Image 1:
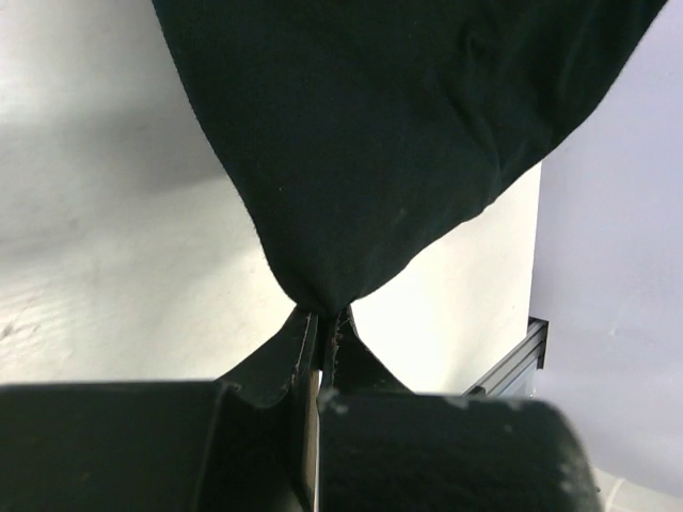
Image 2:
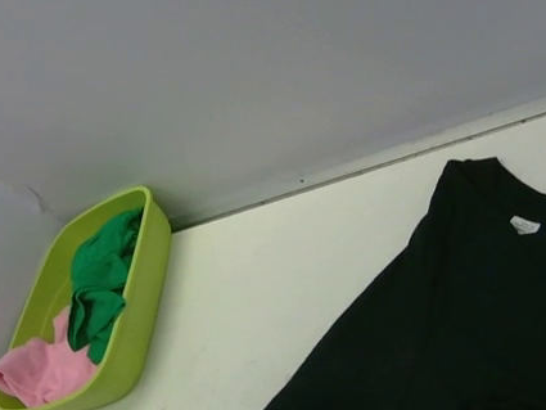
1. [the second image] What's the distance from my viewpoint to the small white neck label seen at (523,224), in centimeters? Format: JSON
{"answer_cm": 43.9}
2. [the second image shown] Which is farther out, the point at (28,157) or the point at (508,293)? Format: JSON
{"answer": "point at (28,157)"}
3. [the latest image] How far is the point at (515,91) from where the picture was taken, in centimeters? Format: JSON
{"answer_cm": 52.4}
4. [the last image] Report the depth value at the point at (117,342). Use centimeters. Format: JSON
{"answer_cm": 61.2}
